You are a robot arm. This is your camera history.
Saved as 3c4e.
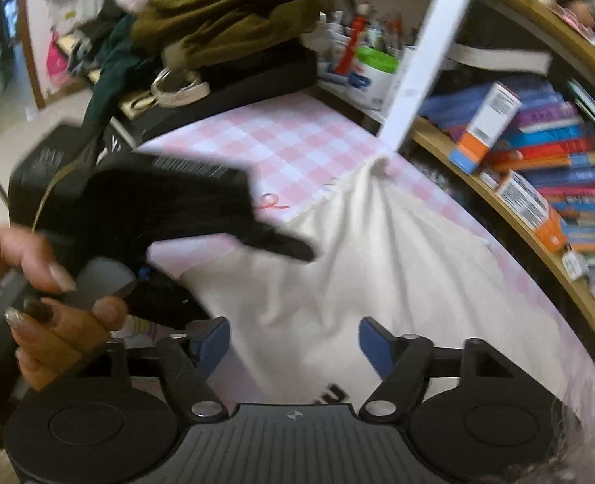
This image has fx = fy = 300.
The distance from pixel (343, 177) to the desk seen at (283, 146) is 9 cm.
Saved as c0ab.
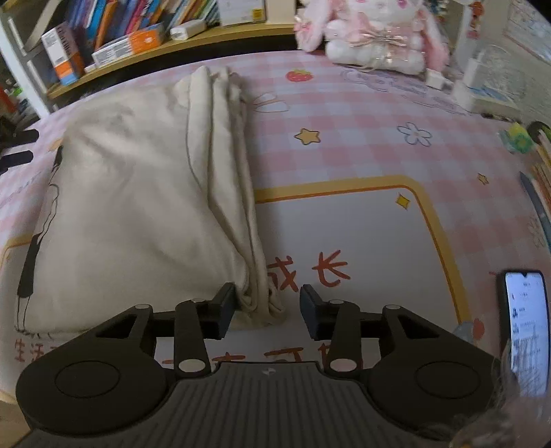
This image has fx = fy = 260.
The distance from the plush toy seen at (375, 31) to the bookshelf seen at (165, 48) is 35 cm.
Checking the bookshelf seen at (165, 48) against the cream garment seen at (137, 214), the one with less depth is the cream garment.
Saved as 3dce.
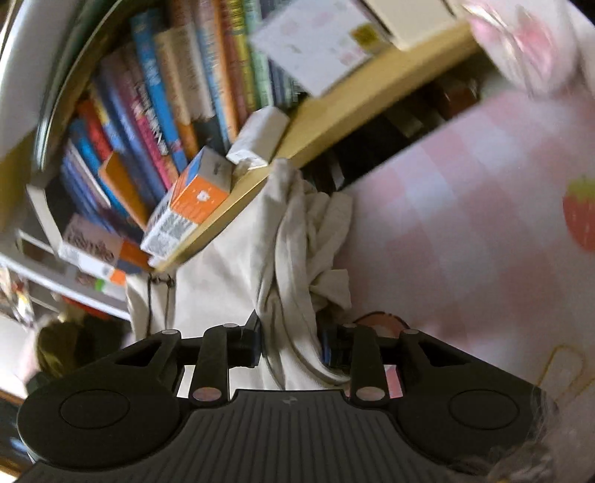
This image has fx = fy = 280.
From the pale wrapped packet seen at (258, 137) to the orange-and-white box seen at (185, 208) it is 11 cm.
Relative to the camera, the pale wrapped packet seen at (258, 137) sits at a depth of 21 cm.
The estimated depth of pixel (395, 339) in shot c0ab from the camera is 6 cm.
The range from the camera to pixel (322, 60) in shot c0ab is 33 cm.
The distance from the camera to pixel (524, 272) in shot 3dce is 9 cm.
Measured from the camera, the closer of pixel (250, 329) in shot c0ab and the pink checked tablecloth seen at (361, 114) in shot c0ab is pixel (250, 329) in shot c0ab.
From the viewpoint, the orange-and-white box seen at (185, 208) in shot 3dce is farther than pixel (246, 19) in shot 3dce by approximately 10 cm.
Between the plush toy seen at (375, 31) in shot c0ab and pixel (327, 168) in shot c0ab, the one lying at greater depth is the plush toy seen at (375, 31) in shot c0ab.
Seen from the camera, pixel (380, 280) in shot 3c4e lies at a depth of 27 cm.
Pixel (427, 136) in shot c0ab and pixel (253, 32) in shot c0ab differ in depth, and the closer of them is pixel (427, 136) in shot c0ab.
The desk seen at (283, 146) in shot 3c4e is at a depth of 37 cm.
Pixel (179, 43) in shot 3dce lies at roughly 18 cm from the camera.
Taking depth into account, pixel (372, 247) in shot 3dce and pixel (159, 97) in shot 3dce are 23 cm apart.
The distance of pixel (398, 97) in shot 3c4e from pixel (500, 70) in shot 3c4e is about 17 cm.
